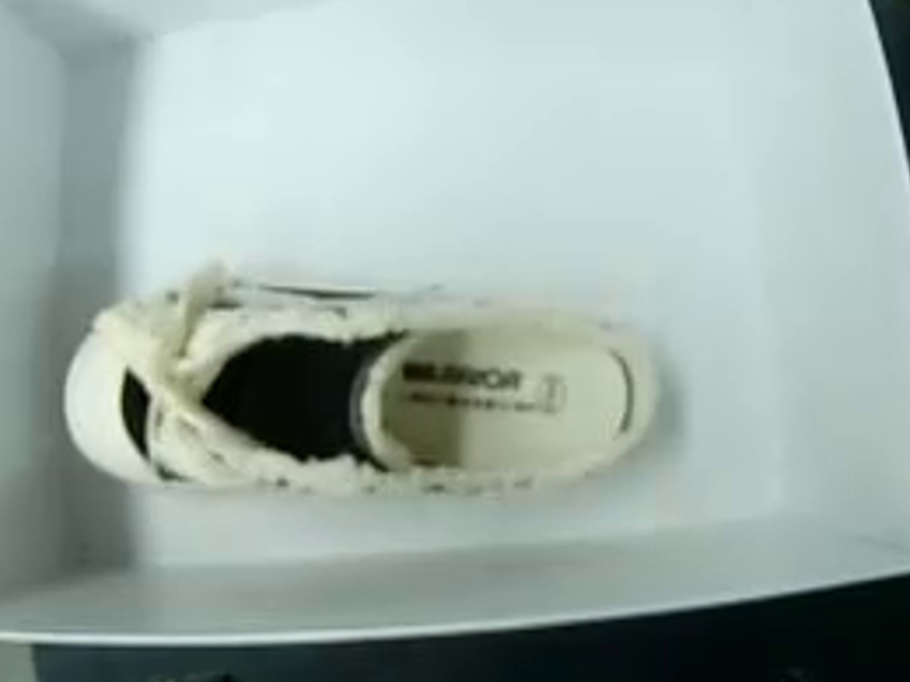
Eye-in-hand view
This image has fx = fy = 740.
Operator: Moving your eyes upward from the bottom of the picture, which do you hit first: the insole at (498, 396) or the white shoebox?
a) the insole
b) the white shoebox
Robot: a) the insole
Operator: If the photo is rotated 180 degrees, on which side of the insole does the shoe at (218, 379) appear, right or left?
a) right
b) left
Robot: a) right
Operator: Is a leftward move in the image the correct choice for getting from the shoe to the white shoebox?
a) no
b) yes
Robot: a) no
Operator: Reading the image line by line, starting at the top like a page of text, which of the insole or the white shoebox comes earlier?
a) the white shoebox
b) the insole
Robot: a) the white shoebox
